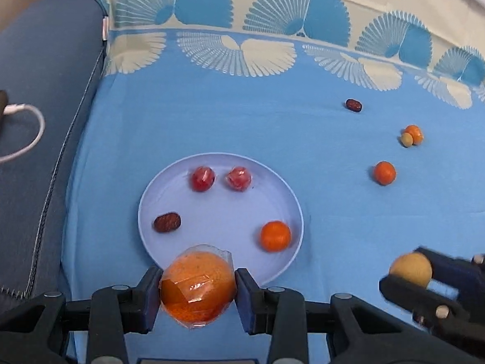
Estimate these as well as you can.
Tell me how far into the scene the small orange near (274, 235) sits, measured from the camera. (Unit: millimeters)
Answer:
approx. 351 millimeters
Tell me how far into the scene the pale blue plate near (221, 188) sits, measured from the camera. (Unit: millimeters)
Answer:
approx. 414 millimeters
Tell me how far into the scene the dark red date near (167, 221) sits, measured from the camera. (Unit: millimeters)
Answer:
approx. 364 millimeters
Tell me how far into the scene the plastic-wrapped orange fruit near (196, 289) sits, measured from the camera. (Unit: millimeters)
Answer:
approx. 123 millimeters
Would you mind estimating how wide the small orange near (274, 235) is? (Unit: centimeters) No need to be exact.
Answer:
approx. 4 centimeters
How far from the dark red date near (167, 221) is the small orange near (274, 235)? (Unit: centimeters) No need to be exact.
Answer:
approx. 13 centimeters
